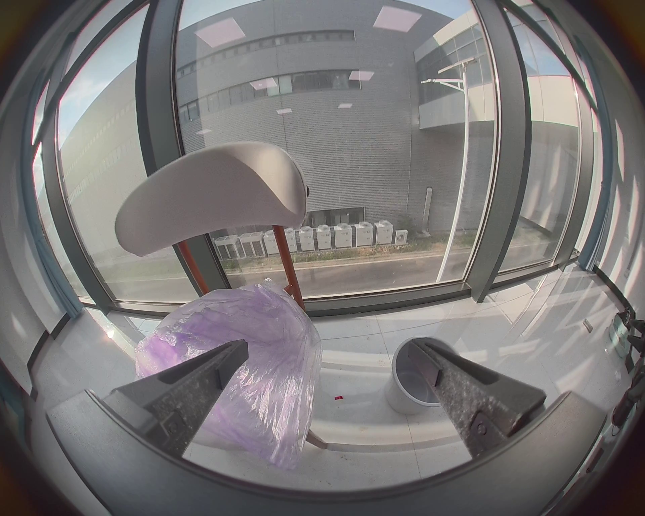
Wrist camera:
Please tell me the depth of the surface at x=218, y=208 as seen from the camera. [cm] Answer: About 32.7 centimeters.
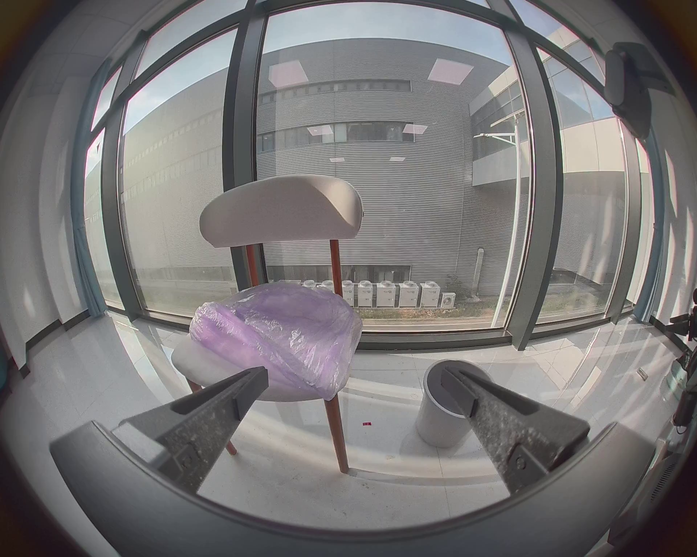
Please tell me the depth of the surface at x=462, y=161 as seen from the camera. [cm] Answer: About 68.8 centimeters.
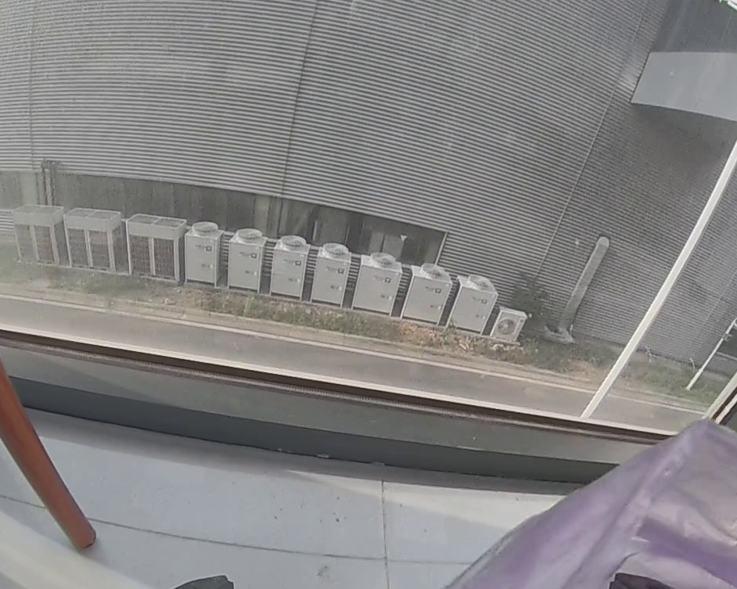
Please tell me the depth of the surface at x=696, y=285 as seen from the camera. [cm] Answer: About 47.6 centimeters.
